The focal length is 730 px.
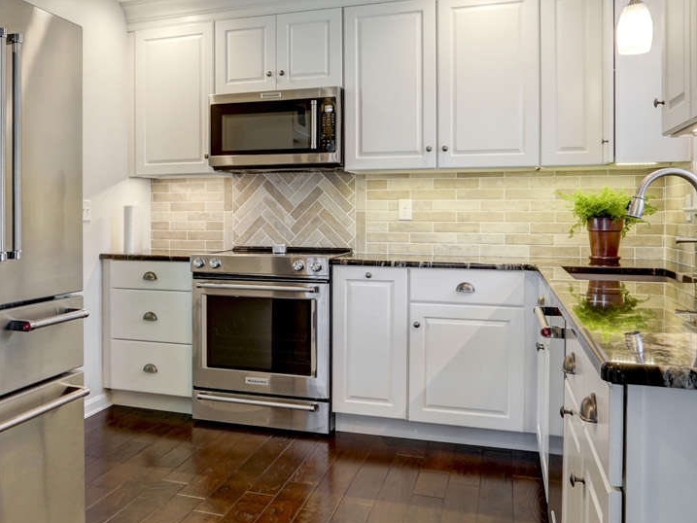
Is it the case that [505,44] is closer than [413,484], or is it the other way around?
[413,484]

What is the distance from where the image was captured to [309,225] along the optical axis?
4306 millimetres

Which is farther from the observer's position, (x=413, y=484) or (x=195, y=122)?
(x=195, y=122)

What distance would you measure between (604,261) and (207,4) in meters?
2.50

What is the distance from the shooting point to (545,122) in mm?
3771

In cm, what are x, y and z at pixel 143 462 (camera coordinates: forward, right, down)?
(317, -91, 89)

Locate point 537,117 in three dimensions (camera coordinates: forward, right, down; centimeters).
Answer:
(377, 90, -72)

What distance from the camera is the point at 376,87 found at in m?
3.91

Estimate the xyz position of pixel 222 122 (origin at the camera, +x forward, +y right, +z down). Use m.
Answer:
(4.00, -0.72, -0.78)

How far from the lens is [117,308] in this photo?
155 inches

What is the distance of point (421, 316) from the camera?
3.64 m

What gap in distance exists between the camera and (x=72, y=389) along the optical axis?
7.22 feet

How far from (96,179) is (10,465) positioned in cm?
229

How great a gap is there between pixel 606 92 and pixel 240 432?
2.41 meters

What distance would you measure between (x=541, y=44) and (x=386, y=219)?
3.96 feet

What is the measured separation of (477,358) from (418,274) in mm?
468

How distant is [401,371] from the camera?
3.67m

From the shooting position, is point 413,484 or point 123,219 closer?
point 413,484

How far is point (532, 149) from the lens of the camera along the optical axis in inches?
149

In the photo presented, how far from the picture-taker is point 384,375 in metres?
3.69

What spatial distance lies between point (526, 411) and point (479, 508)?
76 centimetres
